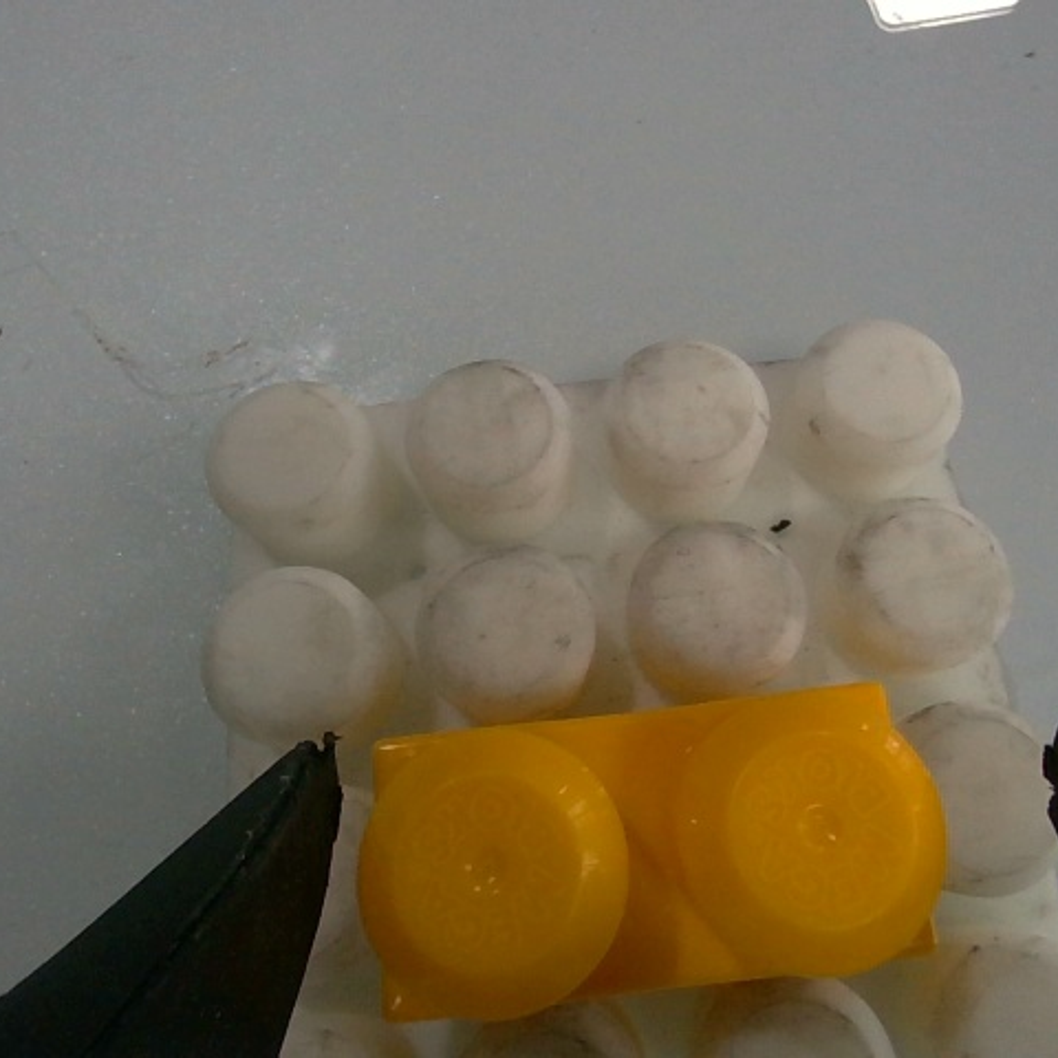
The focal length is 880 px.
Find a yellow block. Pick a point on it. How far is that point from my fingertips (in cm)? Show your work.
Where the fingertips would meet: at (665, 726), depth: about 10.2 cm
Yellow block: at (552, 860), depth: about 8.8 cm
Forward = object depth - fingertip depth = 8.8 - 10.2 = -1.4 cm
Right of the fingertips: about -1.3 cm
Down from the fingertips: about 1.1 cm
Distance = sqrt(forward^2 + right^2 + down^2) = sqrt((-1.4)^2 + (-1.3)^2 + 1.1^2) = 2.2 cm
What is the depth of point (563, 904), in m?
0.09
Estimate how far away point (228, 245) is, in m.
0.19
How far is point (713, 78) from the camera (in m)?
0.20
